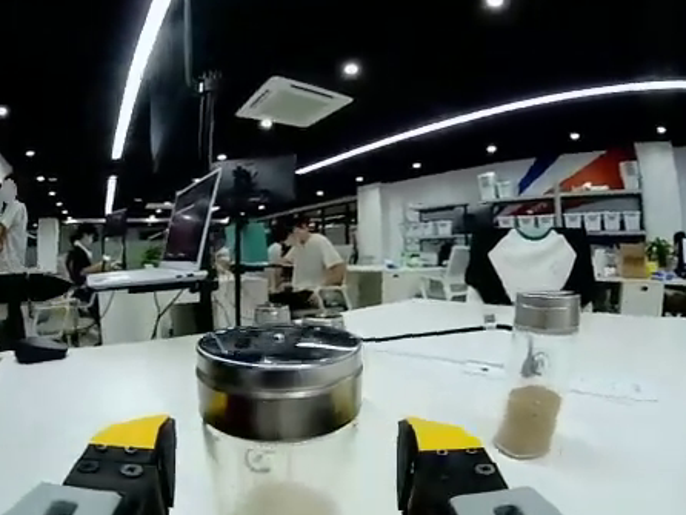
I'm wondering how far point column 476, row 226 is from the upright seasoning bottle at column 279, row 461. Answer: ~3.818 metres.
Can you tell me whether the upright seasoning bottle at column 279, row 461 or point column 505, row 326 is closer to the camera? Answer: The upright seasoning bottle at column 279, row 461.
Out of point column 153, row 398 and point column 299, row 355, which is closer in? Answer: Point column 299, row 355.
Checking: how far is point column 417, row 143 from my camera right now? Answer: ~5.114 metres.
Checking: how far is point column 286, row 123 from my camera right now? Answer: ~3.512 metres.
is the camera less than 2 metres away from point column 476, row 226
Write 1 for yes and 0 for no. Answer: 0
So how far away from us is point column 145, row 326 in this picture? Answer: ~1.618 metres.
